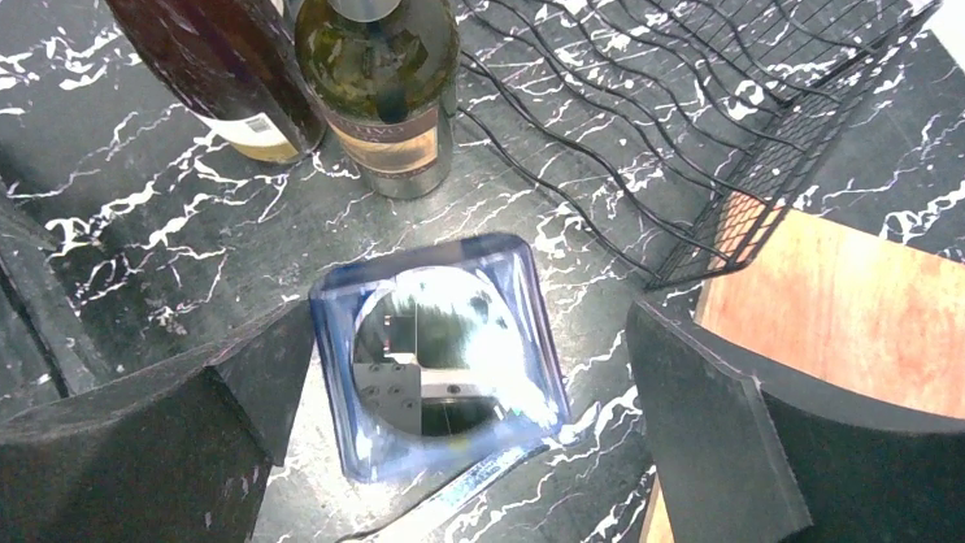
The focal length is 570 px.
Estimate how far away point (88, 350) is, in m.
0.411
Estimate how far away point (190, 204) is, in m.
0.418
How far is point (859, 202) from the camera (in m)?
0.451
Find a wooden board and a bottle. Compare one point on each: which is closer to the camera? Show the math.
Wooden board: at (850, 305), depth ≈ 42.4 cm
Bottle: at (374, 33), depth ≈ 21.6 cm
Comparison: 21.6 < 42.4
Answer: bottle
